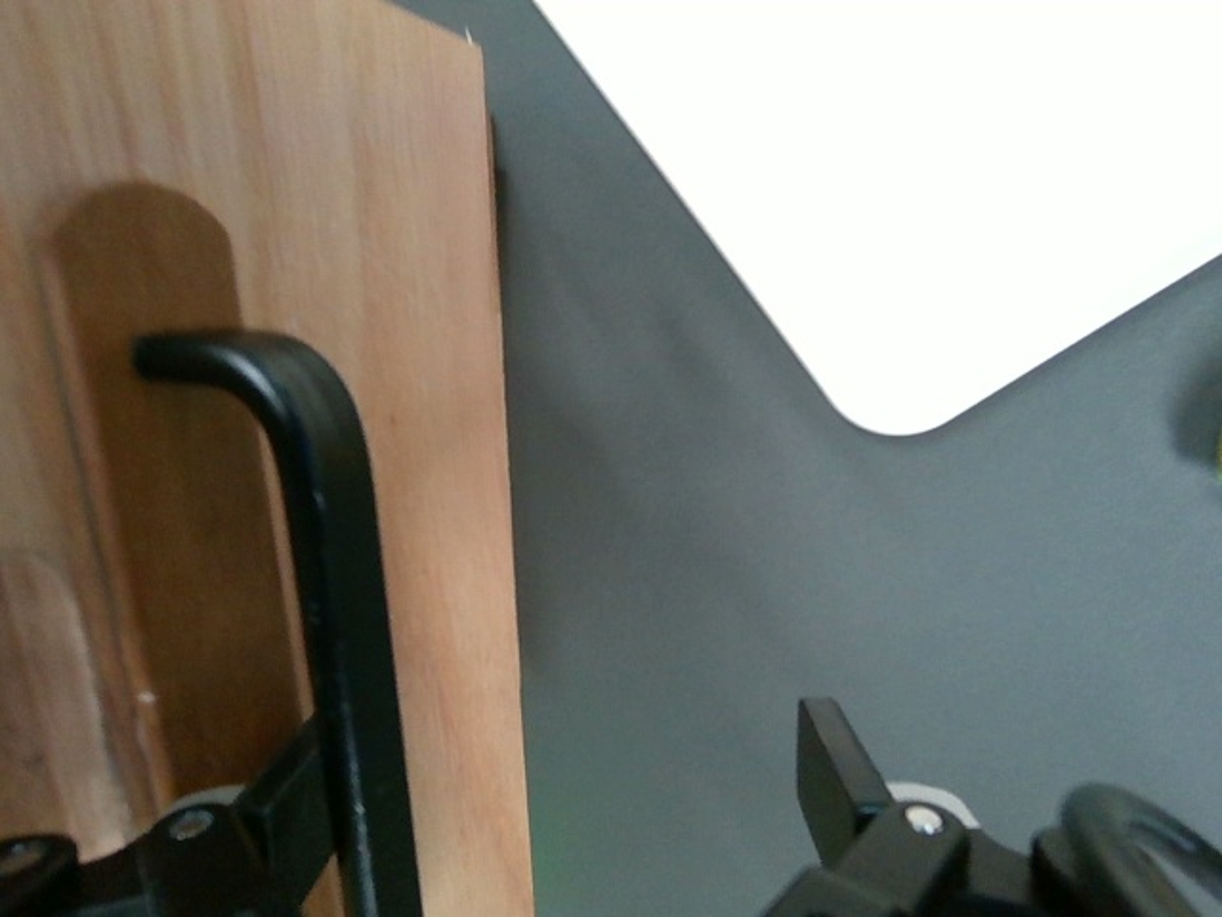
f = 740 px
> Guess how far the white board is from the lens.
30.6 cm.
